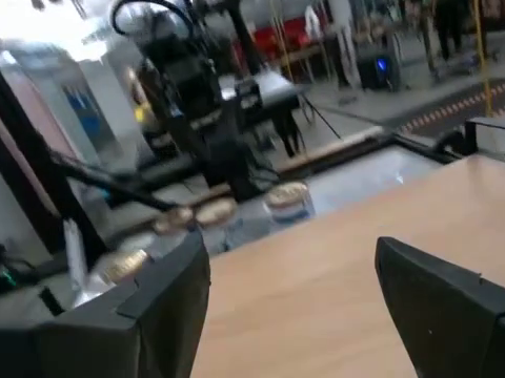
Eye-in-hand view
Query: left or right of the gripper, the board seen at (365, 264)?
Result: Right, that's it.
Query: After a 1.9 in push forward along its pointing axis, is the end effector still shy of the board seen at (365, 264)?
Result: Yes
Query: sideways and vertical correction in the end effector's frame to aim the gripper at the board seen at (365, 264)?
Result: Move 2.2 in right and 2.7 in down.
